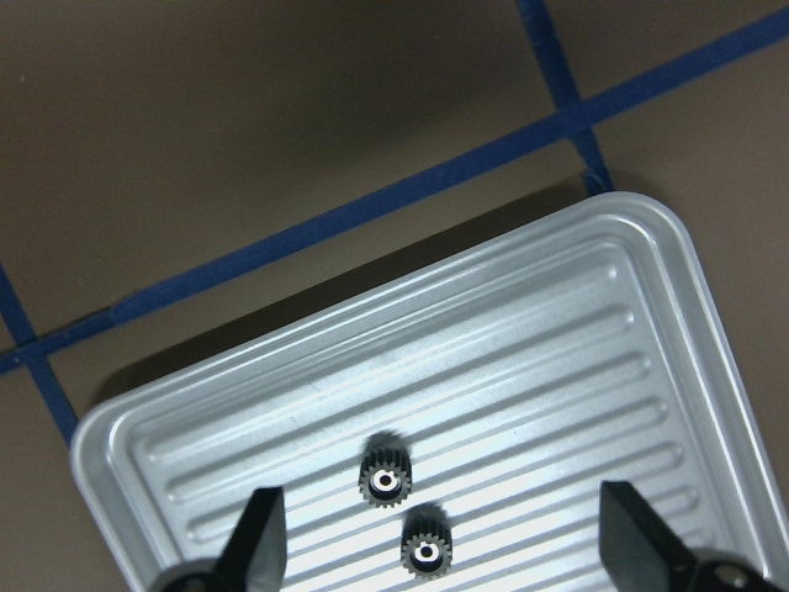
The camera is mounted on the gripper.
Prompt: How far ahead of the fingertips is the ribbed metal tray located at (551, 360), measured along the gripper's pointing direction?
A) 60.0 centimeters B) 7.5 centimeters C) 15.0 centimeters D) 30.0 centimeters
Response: B)

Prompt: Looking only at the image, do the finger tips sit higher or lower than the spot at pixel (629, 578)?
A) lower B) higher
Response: B)

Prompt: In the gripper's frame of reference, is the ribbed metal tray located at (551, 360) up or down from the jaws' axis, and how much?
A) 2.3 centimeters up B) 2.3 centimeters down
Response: A)

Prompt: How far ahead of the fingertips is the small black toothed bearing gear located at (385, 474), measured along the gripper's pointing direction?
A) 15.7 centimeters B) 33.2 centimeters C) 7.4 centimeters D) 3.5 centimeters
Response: C)

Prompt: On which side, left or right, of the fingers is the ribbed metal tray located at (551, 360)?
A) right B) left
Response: A)

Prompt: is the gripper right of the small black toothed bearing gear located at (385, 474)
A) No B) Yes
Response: B)

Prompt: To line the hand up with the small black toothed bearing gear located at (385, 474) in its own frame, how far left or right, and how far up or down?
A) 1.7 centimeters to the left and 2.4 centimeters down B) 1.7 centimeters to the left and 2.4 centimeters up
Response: A)

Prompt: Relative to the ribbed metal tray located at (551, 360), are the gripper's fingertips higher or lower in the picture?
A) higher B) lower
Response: B)

